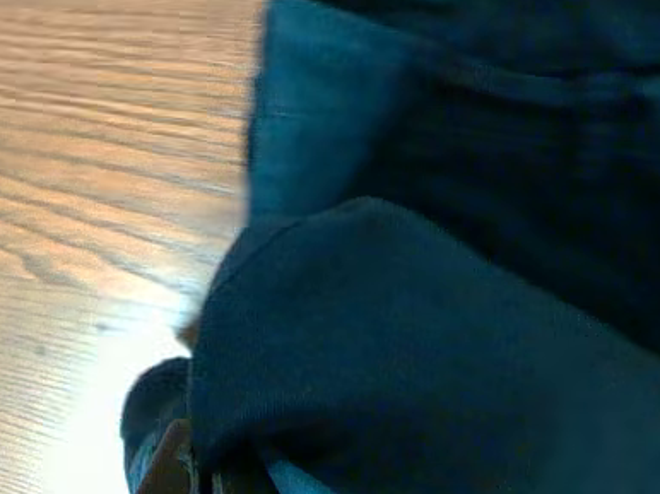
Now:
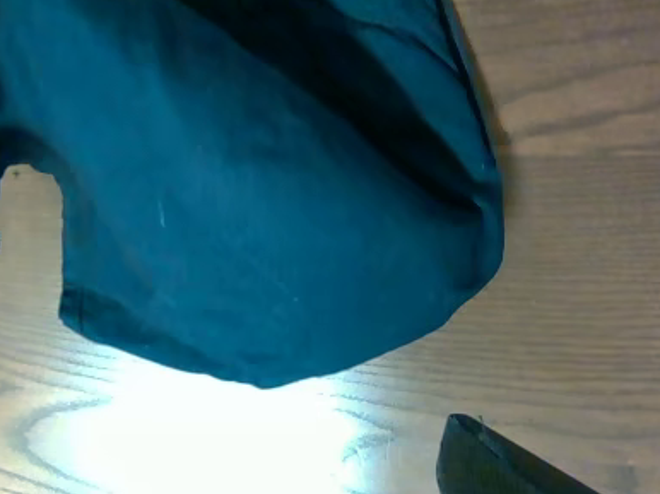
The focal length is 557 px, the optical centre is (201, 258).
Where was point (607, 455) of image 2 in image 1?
out of view
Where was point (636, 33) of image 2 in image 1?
out of view
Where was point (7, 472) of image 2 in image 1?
out of view
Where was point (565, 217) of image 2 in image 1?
out of view
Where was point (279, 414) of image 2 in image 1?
out of view
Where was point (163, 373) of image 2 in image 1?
out of view
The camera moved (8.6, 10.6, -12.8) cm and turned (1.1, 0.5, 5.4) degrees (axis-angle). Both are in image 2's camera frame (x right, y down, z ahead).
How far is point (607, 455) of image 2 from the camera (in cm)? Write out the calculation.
Same point in image 1: out of view, so can't triangulate
Depth ≈ 32.6 cm
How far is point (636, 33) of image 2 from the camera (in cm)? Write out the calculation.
Same point in image 1: out of view, so can't triangulate
Depth ≈ 29.6 cm
